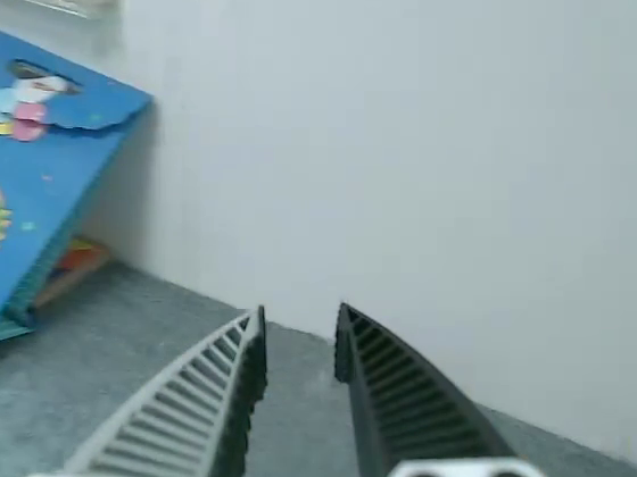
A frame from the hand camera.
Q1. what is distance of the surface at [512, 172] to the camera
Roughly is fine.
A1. ~42 centimeters

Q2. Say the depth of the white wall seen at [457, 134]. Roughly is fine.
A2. ~42 centimeters

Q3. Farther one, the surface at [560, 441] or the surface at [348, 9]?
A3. The surface at [560, 441]

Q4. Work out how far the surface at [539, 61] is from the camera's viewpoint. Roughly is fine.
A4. ~38 centimeters

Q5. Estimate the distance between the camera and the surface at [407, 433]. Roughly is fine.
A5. ~9 centimeters

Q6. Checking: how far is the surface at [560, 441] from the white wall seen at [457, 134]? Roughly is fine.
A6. ~31 centimeters

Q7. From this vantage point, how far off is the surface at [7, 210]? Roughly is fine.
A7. ~43 centimeters

